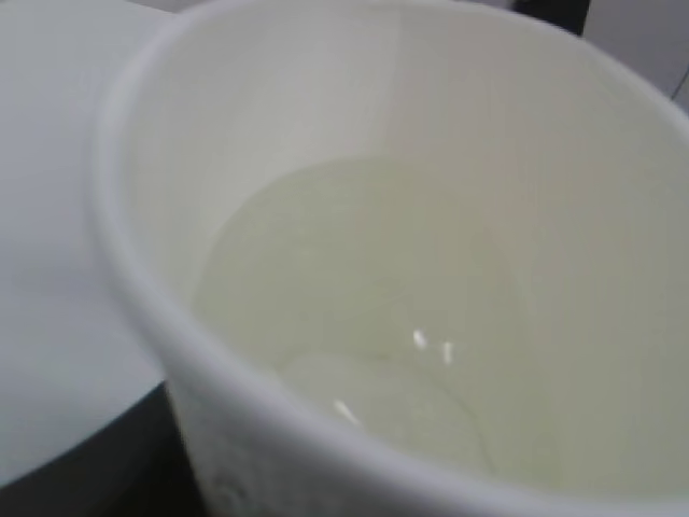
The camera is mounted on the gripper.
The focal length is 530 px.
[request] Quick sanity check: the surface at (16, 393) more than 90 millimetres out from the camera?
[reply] yes
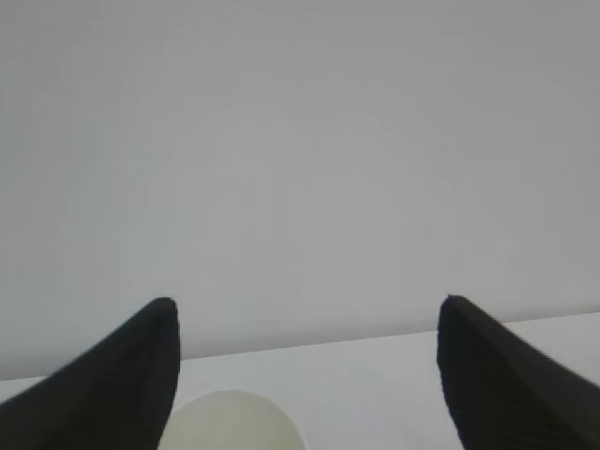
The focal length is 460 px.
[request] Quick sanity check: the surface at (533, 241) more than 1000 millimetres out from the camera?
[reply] no
